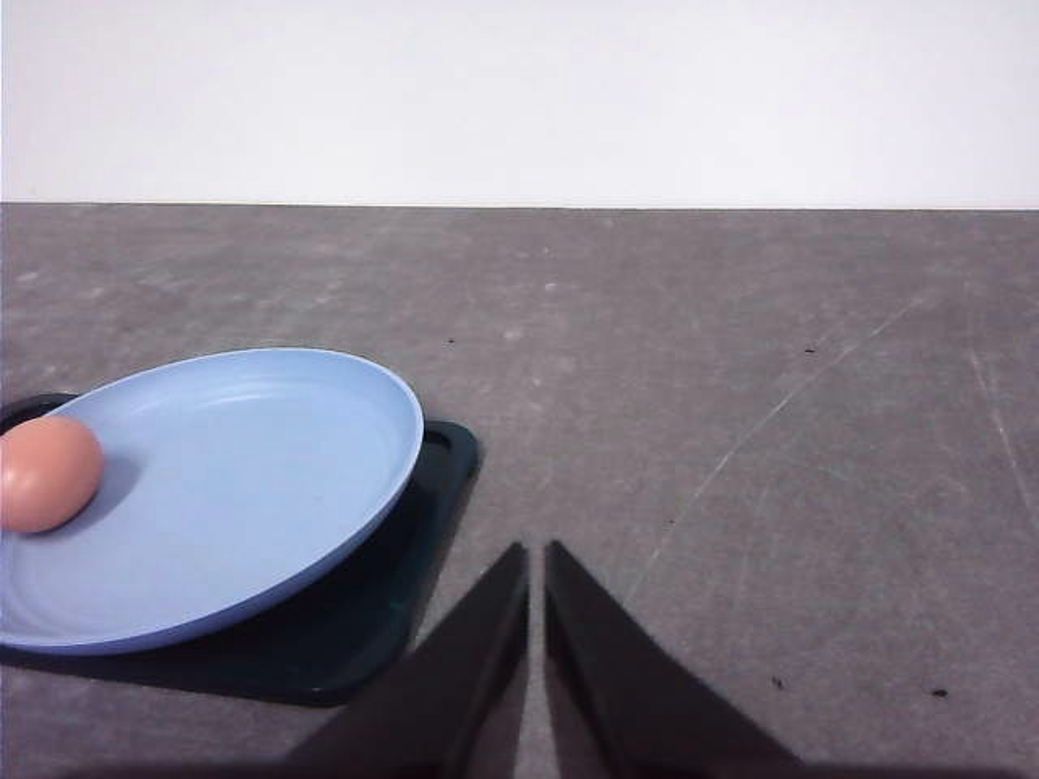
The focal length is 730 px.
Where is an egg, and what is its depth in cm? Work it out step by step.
Position in the image: (47, 471)
Edges: (52, 416), (52, 529)
Size in pixels = 529 - 416 = 113 px
Actual size: about 5.1 cm
Distance = focal length * actual size / size in pixels = 730 * 5.1 / 113 = 32.9 cm
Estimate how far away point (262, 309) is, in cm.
52.7
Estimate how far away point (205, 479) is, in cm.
34.3
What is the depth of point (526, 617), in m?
0.101
